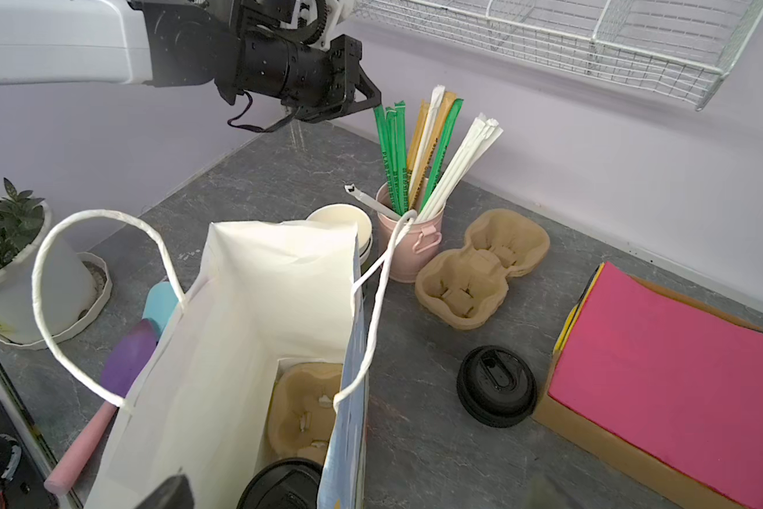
**Suppose the paper bag near <264, 302> gets bumped leftward in the photo. Does that move it toward the centre?**
no

**Coming at the cup carrier near <305, 411> from the side nearest the gripper: is that from the left or right in the image?**
right

